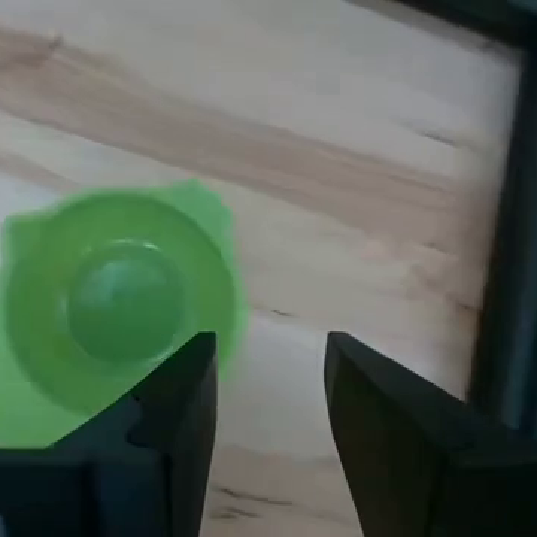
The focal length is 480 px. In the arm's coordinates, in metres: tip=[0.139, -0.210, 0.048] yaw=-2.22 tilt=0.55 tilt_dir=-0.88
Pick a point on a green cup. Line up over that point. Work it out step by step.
Green cup: pixel (117, 312)
Where the gripper would land: (233, 355)
Error right in the image ~ -0.040 m
Error up in the image ~ 0.013 m
Image right, in the arm's axes = (cos(yaw), sin(yaw)) = (cos(-2.22), sin(-2.22)) = (-0.605, -0.797)
Image up, in the arm's axes = (-sin(yaw), cos(yaw)) = (0.797, -0.605)
Move = error right * image right + error up * image up = -0.040 * (-0.605, -0.797) + 0.013 * (0.797, -0.605) = (0.035, 0.024) m
Target = tip + move = (0.139, -0.210) + (0.035, 0.024) = (0.174, -0.186) m
Length of the move = sqrt(0.035**2 + 0.024**2) = 0.042 m
Lined up already (within 0.02 m)? 0.042 >= 0.02, so no
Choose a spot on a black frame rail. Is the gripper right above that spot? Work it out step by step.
Black frame rail: pixel (527, 224)
Where the gripper would land: (233, 355)
Error right in the image ~ 0.113 m
Error up in the image ~ 0.050 m
Image right, in the arm's axes = (cos(yaw), sin(yaw)) = (cos(-2.22), sin(-2.22)) = (-0.605, -0.797)
Image up, in the arm's axes = (-sin(yaw), cos(yaw)) = (0.797, -0.605)
Move = error right * image right + error up * image up = 0.113 * (-0.605, -0.797) + 0.050 * (0.797, -0.605) = (-0.029, -0.120) m
Target = tip + move = (0.139, -0.210) + (-0.029, -0.120) = (0.110, -0.330) m
Length of the move = sqrt((-0.029)**2 + (-0.120)**2) = 0.123 m
Lined up (within 0.02 m)? 0.123 >= 0.02, so no
